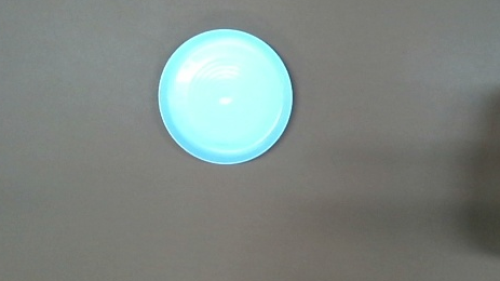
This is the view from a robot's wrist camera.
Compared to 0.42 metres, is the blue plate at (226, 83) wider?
no
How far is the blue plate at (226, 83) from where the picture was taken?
58.9 centimetres or so.
